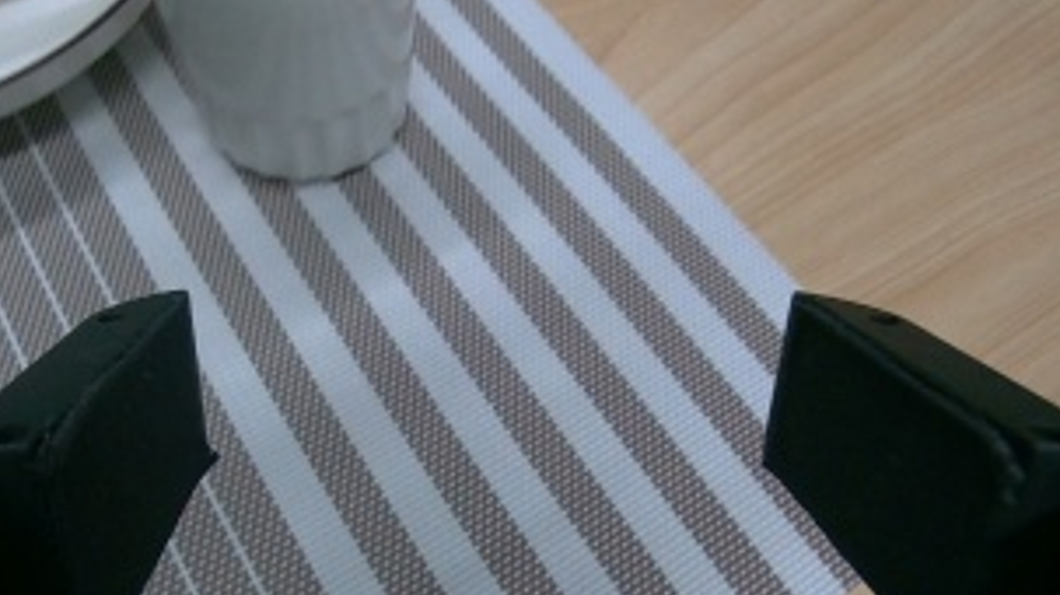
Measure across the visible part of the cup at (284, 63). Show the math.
Real span: about 5.8 cm
Edges: (180, 63), (411, 63)
Span in the image = 411 - 180 = 231 px
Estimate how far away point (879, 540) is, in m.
0.08
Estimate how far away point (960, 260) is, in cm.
21.7
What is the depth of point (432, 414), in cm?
18.7
